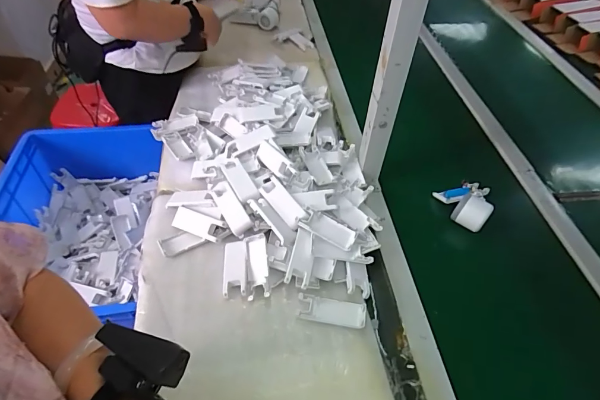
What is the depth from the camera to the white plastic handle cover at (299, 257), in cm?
61.3
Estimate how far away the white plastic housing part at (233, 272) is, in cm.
61.8
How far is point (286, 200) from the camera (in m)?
0.65
